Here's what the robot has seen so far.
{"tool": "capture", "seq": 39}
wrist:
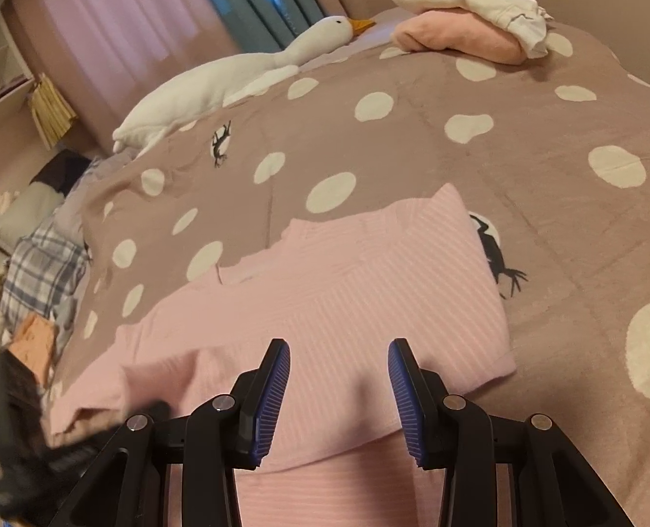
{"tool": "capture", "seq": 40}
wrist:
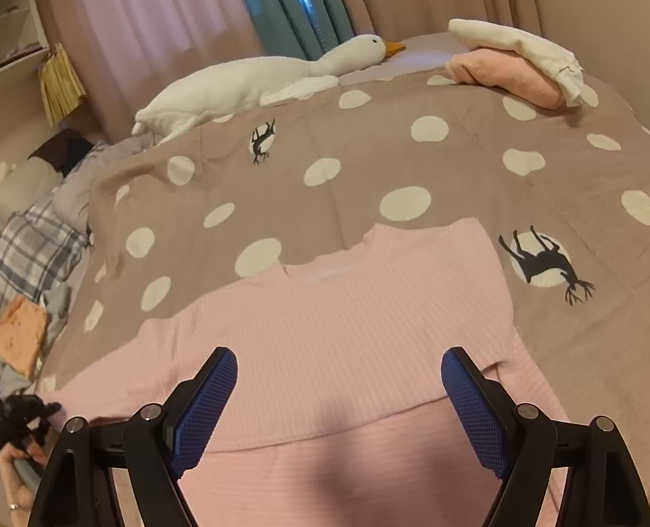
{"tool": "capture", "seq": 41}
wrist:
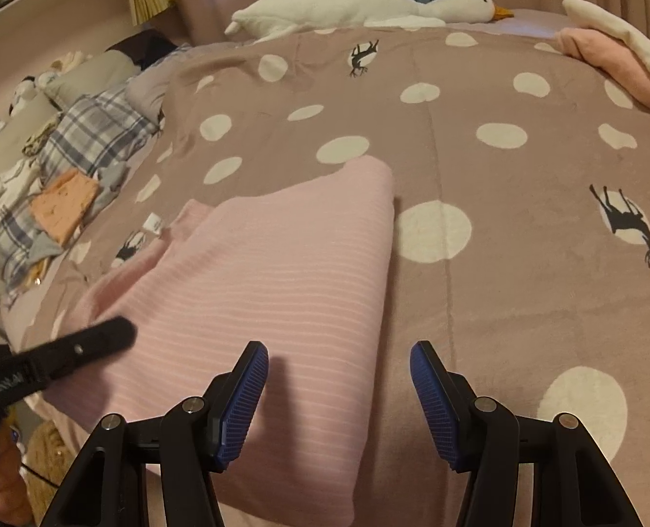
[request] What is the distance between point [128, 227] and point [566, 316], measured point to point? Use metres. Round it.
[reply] 0.57 meters
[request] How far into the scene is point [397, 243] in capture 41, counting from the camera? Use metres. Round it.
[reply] 0.23 meters
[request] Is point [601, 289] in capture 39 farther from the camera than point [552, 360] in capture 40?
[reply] no
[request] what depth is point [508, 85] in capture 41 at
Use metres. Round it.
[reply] 0.37 meters
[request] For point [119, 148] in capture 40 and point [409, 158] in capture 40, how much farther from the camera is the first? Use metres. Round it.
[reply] 0.51 meters
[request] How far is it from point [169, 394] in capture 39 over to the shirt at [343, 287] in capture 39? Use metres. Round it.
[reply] 0.17 meters
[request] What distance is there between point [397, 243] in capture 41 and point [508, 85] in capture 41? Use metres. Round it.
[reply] 0.40 meters
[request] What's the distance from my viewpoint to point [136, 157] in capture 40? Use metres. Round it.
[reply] 0.60 meters
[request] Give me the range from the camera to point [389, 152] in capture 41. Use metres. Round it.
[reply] 0.33 meters
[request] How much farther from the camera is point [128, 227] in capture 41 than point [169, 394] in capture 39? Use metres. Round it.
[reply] 0.22 meters
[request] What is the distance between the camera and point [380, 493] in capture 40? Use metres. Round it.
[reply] 0.15 meters
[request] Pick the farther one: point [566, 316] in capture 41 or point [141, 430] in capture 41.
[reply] point [566, 316] in capture 41
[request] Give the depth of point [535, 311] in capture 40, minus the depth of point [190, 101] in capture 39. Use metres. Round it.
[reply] -0.44 meters
